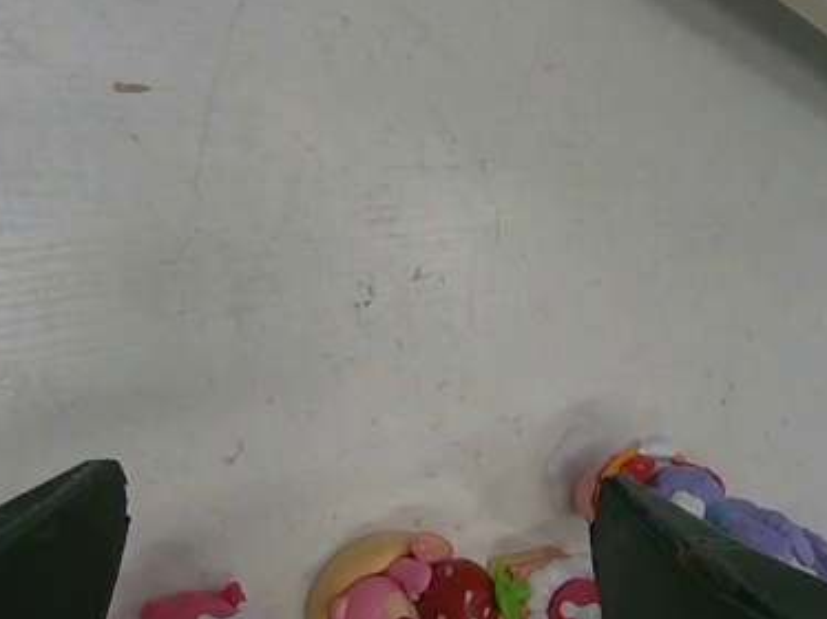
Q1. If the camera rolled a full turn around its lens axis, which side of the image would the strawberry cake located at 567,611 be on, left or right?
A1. right

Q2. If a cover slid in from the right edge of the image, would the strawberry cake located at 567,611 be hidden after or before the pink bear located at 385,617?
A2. before

